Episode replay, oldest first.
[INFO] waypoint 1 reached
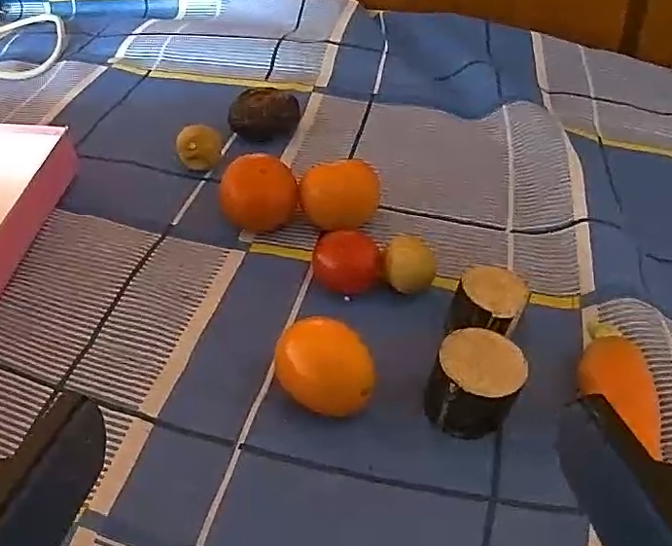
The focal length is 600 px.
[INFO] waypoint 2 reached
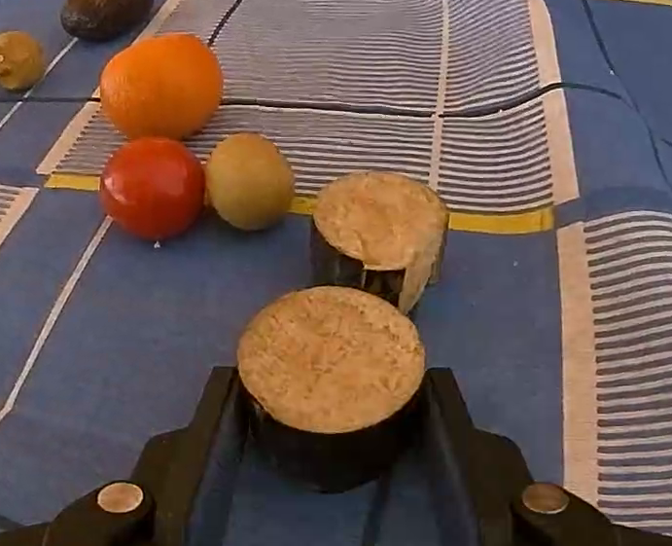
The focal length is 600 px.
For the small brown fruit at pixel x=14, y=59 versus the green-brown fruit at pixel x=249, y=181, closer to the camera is the green-brown fruit.
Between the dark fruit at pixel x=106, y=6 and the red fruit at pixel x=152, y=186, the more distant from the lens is the dark fruit.
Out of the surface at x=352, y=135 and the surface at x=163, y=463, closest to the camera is the surface at x=163, y=463.
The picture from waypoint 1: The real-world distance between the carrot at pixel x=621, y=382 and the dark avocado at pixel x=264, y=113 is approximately 0.253 m.
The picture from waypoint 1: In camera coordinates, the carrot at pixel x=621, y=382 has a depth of 0.212 m.
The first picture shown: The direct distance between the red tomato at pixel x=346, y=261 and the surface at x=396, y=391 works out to 0.064 m.
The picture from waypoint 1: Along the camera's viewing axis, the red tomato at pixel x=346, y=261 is 0.266 m out.
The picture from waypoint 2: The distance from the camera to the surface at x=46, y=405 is 0.133 m.
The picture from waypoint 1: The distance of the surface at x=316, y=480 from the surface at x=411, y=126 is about 0.246 m.
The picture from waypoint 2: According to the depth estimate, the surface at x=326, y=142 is 0.190 m from the camera.
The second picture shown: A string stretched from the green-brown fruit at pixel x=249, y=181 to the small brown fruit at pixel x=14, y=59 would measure 0.144 m.
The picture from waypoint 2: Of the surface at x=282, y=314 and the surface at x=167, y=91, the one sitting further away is the surface at x=167, y=91.
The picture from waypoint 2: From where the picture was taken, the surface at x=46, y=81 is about 0.231 m away.
